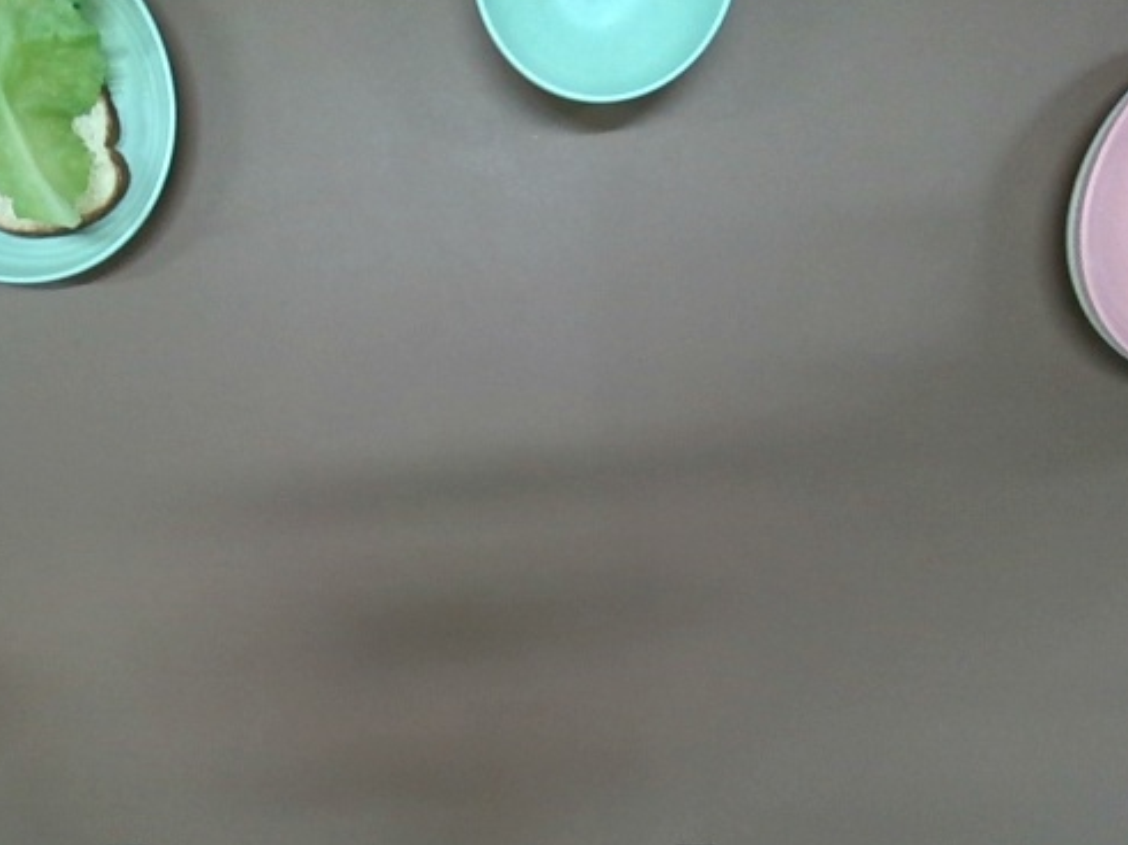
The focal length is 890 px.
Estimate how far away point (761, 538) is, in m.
0.579
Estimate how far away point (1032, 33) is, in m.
0.497
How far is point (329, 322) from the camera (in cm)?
55.0
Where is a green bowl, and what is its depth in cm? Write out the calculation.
Location: (598, 37)
Endpoints: (492, 36), (713, 36)
Apparent size = 713 − 492 = 221 px
True size ≈ 11.5 cm
Depth = focal length × true size ÷ apparent size = 890 × 11.5 ÷ 221 = 46.3 cm
